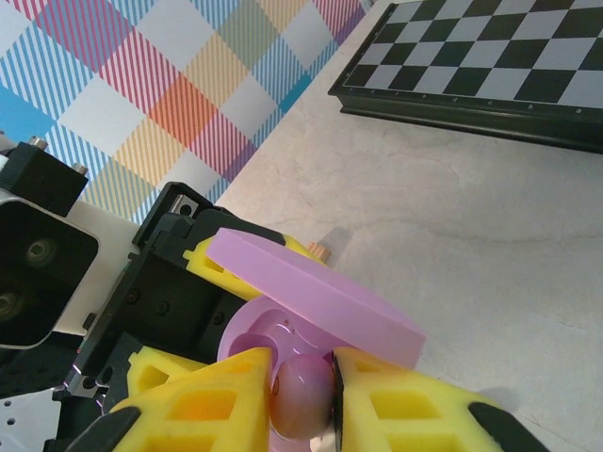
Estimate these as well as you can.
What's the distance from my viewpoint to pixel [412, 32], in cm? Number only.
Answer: 50.6
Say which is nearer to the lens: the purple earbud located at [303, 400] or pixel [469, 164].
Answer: purple earbud located at [303, 400]
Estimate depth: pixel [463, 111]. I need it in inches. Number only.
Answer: 15.9
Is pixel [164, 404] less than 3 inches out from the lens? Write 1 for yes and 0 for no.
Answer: 1
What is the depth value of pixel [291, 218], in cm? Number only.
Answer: 52.4
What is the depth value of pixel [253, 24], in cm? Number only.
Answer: 62.3
